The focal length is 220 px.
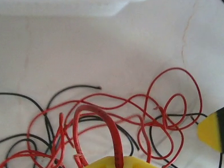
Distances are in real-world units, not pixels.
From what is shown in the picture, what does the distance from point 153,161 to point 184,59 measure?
179 mm

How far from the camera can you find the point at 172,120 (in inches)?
13.83

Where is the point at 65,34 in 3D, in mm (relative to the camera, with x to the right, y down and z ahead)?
(-74, -78, 358)

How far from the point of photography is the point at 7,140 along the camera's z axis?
12.04 inches

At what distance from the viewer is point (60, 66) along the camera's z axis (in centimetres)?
34.4

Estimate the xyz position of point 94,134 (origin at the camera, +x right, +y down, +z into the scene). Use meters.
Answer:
(-0.025, 0.074, 0.326)

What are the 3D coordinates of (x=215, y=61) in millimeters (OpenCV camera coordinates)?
(183, -39, 391)

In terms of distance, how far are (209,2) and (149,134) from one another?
27.8 cm

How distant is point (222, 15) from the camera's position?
1.375 ft

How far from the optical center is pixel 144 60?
0.37m

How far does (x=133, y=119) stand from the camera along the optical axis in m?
0.34

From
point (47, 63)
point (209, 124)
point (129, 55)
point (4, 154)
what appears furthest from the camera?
point (129, 55)

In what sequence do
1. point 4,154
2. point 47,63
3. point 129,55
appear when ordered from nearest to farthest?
1. point 4,154
2. point 47,63
3. point 129,55

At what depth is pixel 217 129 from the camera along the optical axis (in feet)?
0.63

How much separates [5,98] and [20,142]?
65 millimetres

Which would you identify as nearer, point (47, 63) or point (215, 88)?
point (47, 63)

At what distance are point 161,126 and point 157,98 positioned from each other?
0.146 ft

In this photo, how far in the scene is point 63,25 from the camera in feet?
1.19

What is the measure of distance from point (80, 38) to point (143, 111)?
15.3 centimetres

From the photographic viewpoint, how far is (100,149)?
1.057ft

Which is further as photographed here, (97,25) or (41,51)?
(97,25)

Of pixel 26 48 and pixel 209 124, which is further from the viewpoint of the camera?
pixel 26 48

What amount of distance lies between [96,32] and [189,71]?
17.0cm
